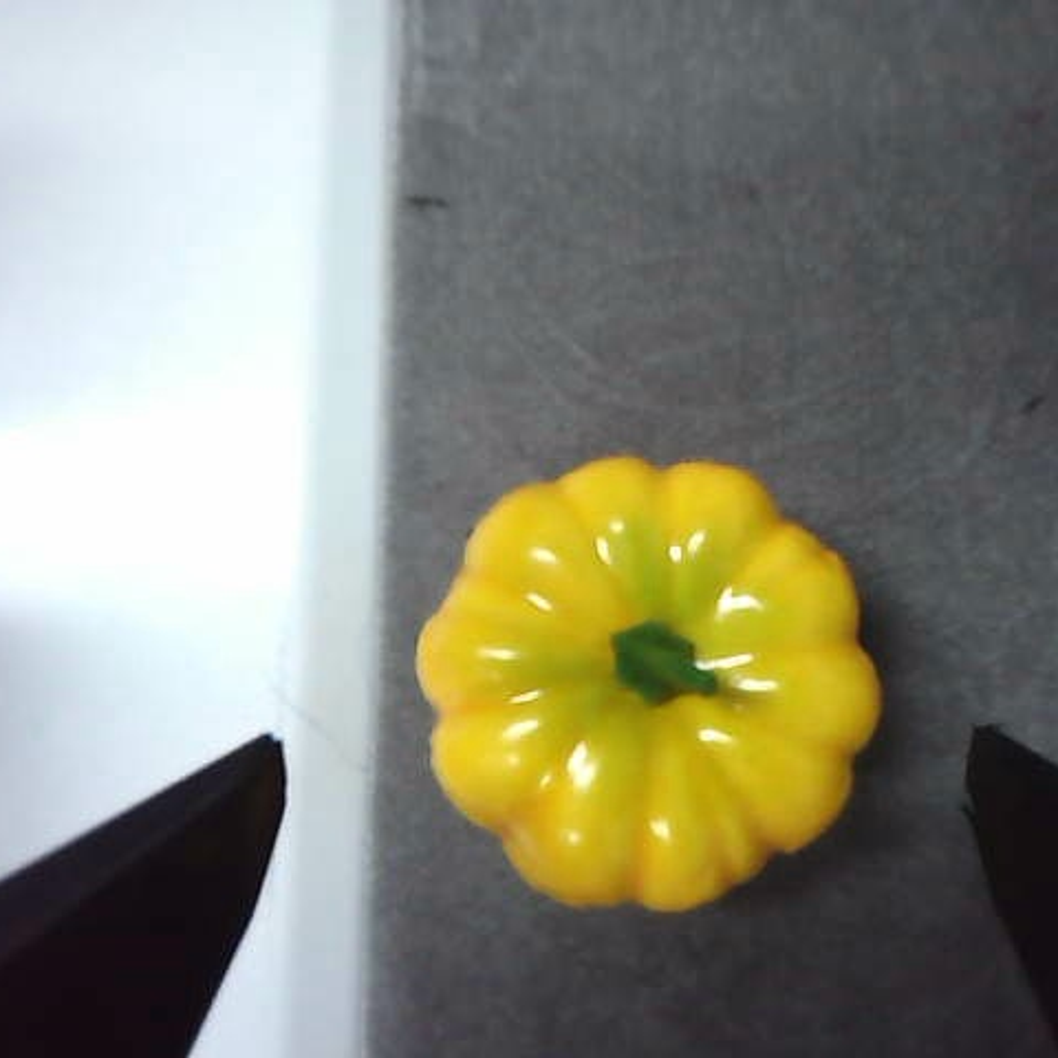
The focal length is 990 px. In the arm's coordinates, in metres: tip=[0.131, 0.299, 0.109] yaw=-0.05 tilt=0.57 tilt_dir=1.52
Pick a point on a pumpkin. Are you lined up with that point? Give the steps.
Pumpkin: pixel (649, 688)
Where the gripper would land: (630, 757)
Error right in the picture ≈ 0.003 m
Error up in the picture ≈ 0.011 m
Picture right, in the arm's axes = (cos(yaw), sin(yaw)) = (cos(-0.05), sin(-0.05)) = (0.999, -0.050)
Picture up, in the arm's axes = (-sin(yaw), cos(yaw)) = (0.050, 0.999)
Move = error right * picture right + error up * picture up = 0.003 * (0.999, -0.050) + 0.011 * (0.050, 0.999) = (0.004, 0.011) m
Goal = tip + move = (0.131, 0.299) + (0.004, 0.011) = (0.135, 0.310) m
Distance to move = sqrt(0.004^2 + 0.011^2) = 0.012 m
Lined up (within 0.02 m)? 0.012 < 0.02, so yes
